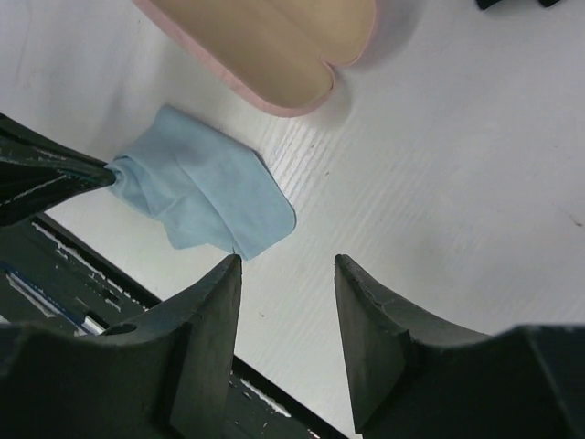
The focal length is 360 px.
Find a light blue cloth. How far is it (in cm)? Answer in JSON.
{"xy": [187, 176], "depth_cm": 27.1}
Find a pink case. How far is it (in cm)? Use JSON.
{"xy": [272, 49], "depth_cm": 23.2}
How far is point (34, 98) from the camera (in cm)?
31.2
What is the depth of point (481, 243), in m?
0.211
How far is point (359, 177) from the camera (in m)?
0.229
